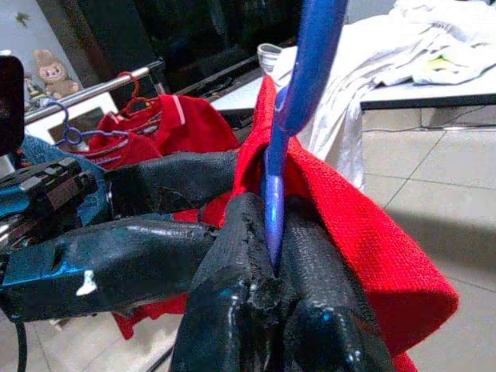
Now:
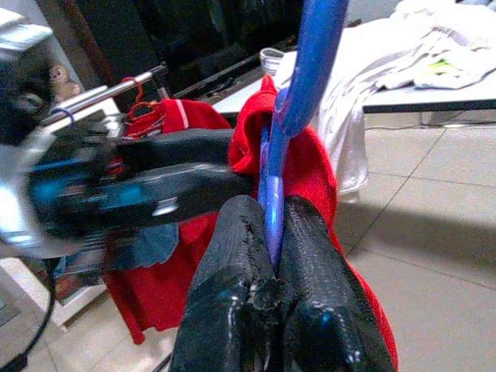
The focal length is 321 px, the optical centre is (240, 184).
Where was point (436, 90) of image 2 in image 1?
[435, 85]
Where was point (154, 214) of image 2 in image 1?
moved
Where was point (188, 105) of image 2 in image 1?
[185, 101]
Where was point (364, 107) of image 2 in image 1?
[362, 103]
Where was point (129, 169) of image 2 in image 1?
moved
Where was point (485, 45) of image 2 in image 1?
[484, 41]
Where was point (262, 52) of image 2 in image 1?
[260, 47]
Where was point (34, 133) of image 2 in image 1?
moved
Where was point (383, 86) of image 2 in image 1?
[381, 83]
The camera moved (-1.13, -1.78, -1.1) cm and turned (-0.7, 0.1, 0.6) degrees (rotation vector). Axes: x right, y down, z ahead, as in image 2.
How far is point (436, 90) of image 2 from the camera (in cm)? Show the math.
In image 1: (435, 85)
Lens distortion: small
Corrected for the turn = (435, 85) rotated by (0.7, -0.1, -0.6) degrees = (434, 79)
Shift in y = 79 − 90 = -11 px
Pixels from centre = 79 − 184 = -105 px
Depth = (focal length × move down − pixels from centre × move ahead) / shift = (321 × (-1.78) − (-105) × (-1.1)) / (-11) = (-571.38 − 115.5) / (-11) = -686.88 / (-11) = 62.4 cm
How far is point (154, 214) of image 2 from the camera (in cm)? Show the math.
In image 1: it moved, so can't triangulate
Estimated depth ≈ 13.6 cm
